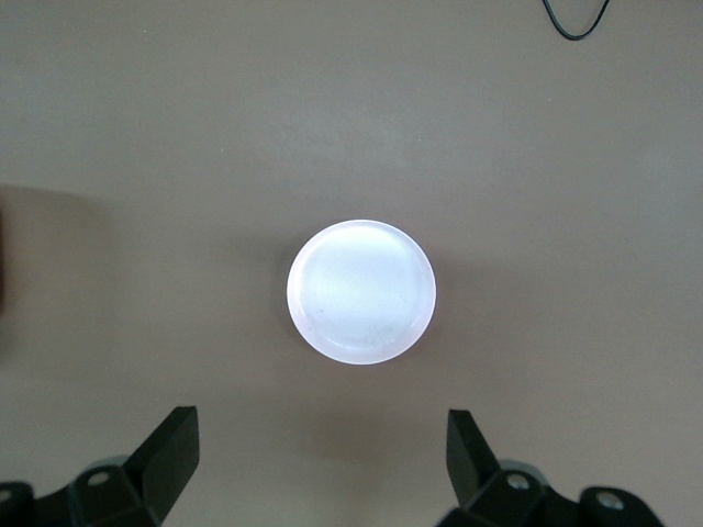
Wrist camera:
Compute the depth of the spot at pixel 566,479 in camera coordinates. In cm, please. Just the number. 58.5
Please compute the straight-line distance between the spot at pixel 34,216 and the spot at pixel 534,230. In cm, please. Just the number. 64.1
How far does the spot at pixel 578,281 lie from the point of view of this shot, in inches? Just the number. 21.3
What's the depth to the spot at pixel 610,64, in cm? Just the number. 49.7
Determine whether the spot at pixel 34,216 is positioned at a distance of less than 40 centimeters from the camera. Nope.
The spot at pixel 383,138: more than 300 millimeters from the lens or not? Yep.
